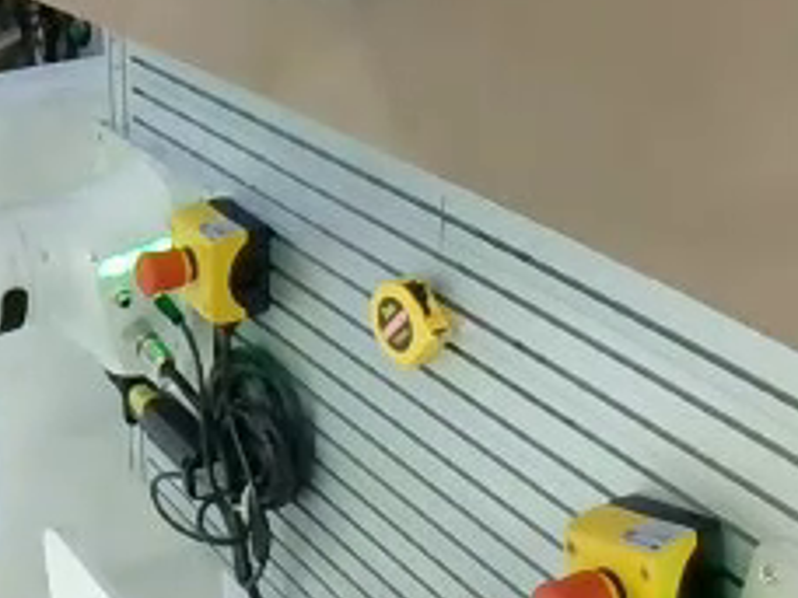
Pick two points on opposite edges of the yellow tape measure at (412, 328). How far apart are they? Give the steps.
True size ~ 6.3 cm
Edges: (389, 281), (430, 363)
Apparent size = sqrt((430 - 389)**2 + (363 - 281)**2) = 92 px
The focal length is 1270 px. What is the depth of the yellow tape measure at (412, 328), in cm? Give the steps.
Distance = focal length * true size / apparent size = 1270 * 6.3 / 92 = 87.0 cm
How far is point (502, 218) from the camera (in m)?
0.78
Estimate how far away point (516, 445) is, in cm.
82.3
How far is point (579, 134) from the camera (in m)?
0.51
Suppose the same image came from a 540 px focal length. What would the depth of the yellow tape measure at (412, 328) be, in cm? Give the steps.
Distance = focal length * true size / apparent size = 540 * 6.3 / 92 = 37.0 cm
